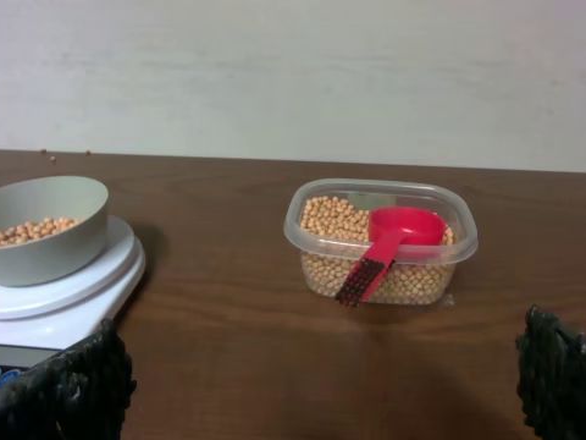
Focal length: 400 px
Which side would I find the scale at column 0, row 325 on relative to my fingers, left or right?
left
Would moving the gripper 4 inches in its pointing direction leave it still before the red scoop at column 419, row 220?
yes
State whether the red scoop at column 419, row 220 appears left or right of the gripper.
right
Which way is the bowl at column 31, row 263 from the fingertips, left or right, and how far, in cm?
left by 21.0 centimetres
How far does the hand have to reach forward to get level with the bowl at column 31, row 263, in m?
roughly 0.174 metres
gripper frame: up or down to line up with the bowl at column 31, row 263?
down
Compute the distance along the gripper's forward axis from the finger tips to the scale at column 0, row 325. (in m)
roughly 0.160 metres
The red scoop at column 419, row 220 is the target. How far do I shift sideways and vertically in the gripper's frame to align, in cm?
right by 9.2 centimetres, down by 8.0 centimetres
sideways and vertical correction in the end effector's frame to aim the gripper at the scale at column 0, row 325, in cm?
left by 23.7 centimetres, down by 12.4 centimetres
